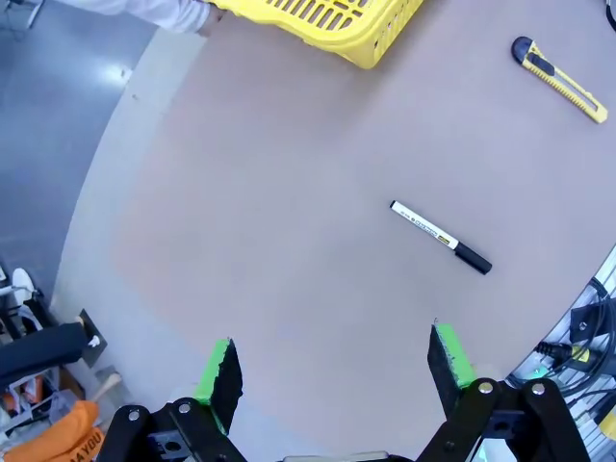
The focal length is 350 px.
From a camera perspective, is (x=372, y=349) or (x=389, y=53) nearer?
(x=389, y=53)

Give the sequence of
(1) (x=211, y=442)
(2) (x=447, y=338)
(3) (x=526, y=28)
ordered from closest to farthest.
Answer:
(1) (x=211, y=442)
(2) (x=447, y=338)
(3) (x=526, y=28)

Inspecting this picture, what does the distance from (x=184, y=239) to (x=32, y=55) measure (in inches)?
105.72

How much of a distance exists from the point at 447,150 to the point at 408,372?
27.8 centimetres

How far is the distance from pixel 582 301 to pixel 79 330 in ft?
7.598

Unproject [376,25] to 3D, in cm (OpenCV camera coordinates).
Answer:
(4.5, -13.4, 19.2)

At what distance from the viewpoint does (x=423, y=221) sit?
375mm

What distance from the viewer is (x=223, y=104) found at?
0.428 metres

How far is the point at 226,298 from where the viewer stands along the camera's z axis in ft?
1.552

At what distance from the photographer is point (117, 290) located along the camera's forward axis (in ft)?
5.540

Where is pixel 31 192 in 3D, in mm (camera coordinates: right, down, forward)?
(-1956, -300, 1912)

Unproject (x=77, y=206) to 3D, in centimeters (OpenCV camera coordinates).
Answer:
(-133.5, -16.8, 172.2)

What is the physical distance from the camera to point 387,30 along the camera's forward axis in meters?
0.293

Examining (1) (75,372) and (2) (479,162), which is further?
(1) (75,372)

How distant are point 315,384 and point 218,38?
498 millimetres

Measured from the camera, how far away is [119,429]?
0.081 m

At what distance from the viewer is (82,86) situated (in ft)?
5.338

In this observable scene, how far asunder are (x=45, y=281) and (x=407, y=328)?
8.359 feet

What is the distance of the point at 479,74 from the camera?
335 millimetres

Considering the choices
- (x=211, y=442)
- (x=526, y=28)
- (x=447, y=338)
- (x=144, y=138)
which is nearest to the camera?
(x=211, y=442)

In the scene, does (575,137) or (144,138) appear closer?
(575,137)

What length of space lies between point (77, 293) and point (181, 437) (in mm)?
2245

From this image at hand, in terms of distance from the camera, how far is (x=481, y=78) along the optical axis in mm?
335
